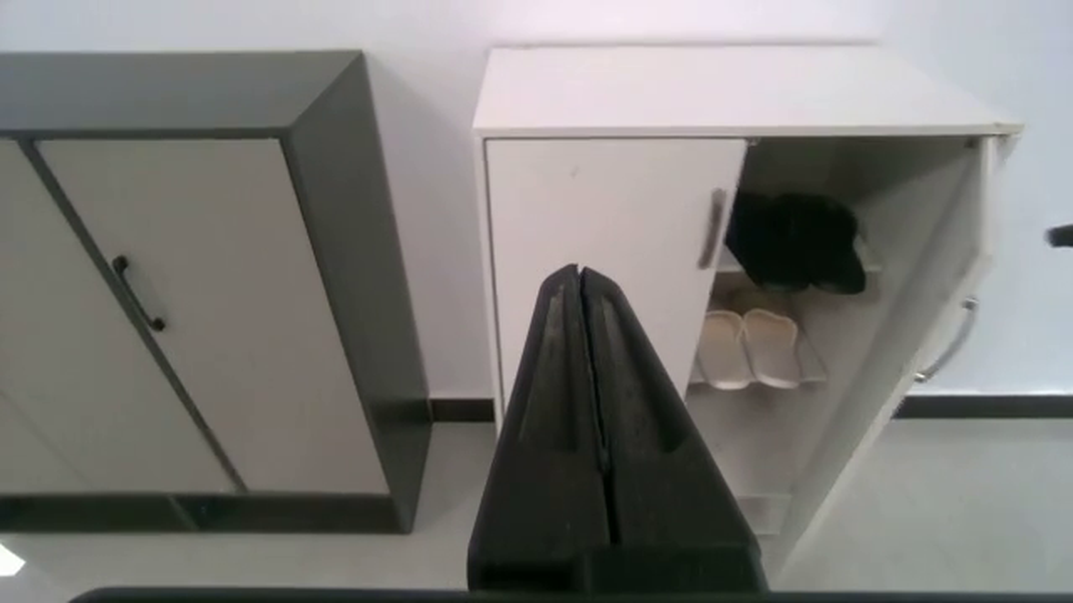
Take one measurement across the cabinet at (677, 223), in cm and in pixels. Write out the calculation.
Real size: about 51.3 cm
Opposite edges: (476, 110), (923, 362)
Size in pixels = sqrt((923 - 476)^2 + (362 - 110)^2) = 513 px
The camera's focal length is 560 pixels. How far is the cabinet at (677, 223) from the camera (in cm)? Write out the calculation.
Distance from the camera = focal length * real size / size in pixels = 560 * 51.3 / 513 = 56.0 cm
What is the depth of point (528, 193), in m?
0.50
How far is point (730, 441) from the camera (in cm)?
90.0
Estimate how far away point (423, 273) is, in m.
0.88
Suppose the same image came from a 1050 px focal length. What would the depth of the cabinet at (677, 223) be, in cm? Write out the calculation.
Distance from the camera = focal length * real size / size in pixels = 1050 * 51.3 / 513 = 105.0 cm
